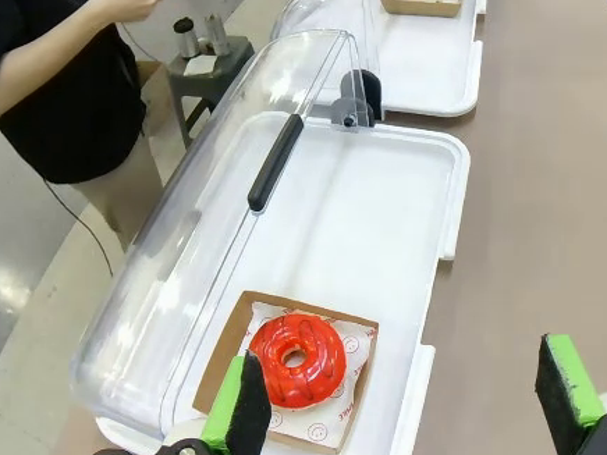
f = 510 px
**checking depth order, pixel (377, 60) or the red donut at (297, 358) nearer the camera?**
red donut at (297, 358)

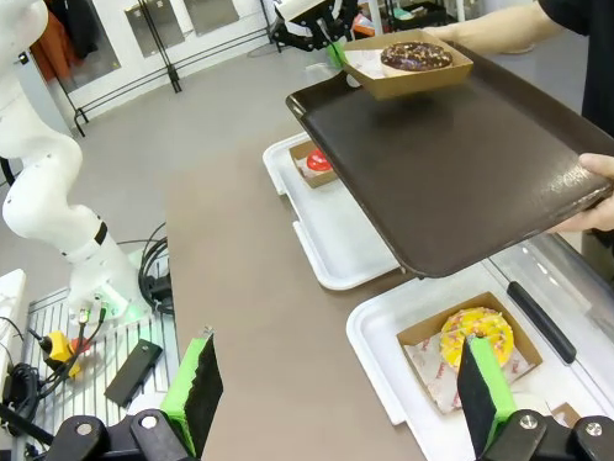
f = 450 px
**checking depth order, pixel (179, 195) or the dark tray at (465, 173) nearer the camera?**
dark tray at (465, 173)

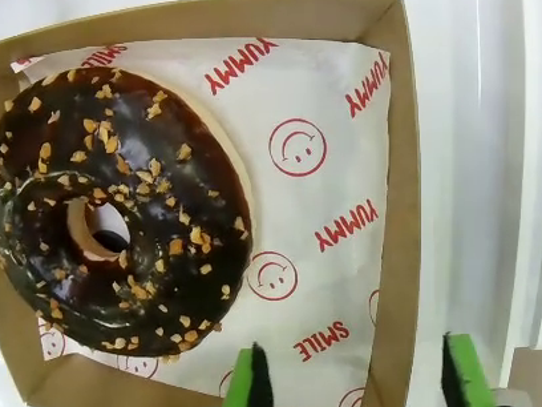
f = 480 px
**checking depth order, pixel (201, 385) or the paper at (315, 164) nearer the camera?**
paper at (315, 164)

